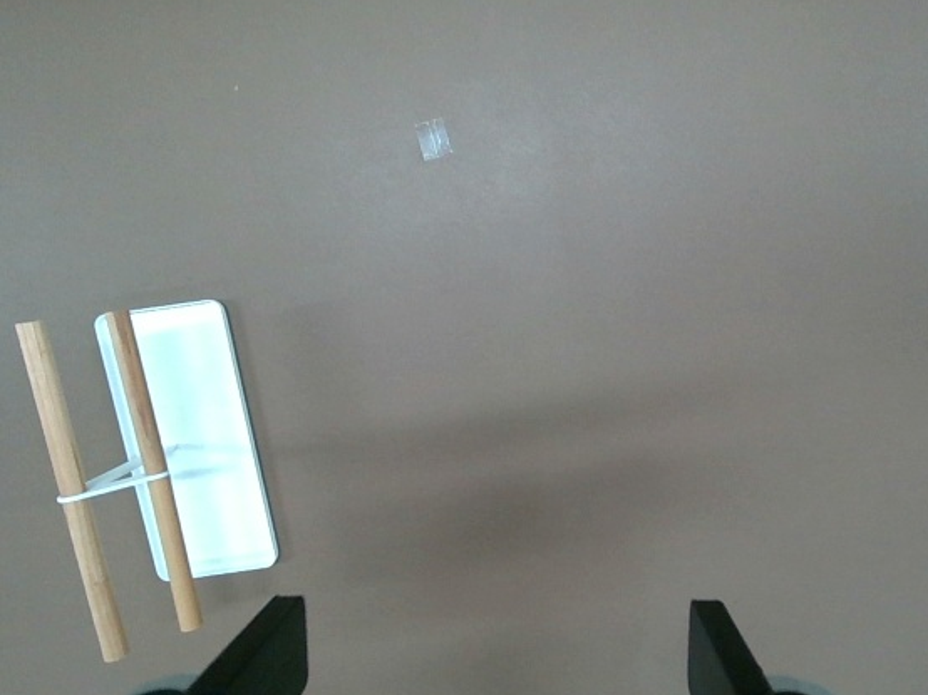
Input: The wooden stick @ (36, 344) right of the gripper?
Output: No.
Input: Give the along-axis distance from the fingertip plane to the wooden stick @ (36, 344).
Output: Around 0.254 m to go.
